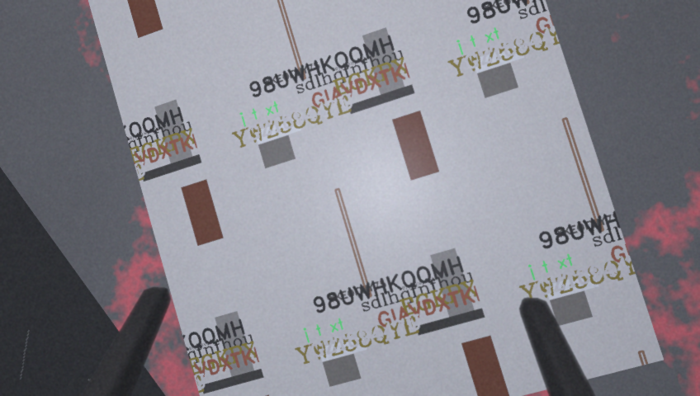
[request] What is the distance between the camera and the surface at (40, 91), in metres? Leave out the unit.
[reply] 0.234
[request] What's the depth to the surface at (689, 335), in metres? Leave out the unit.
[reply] 0.199
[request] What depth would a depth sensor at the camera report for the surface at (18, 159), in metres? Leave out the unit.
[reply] 0.234
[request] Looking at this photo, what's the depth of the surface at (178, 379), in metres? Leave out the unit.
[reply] 0.224
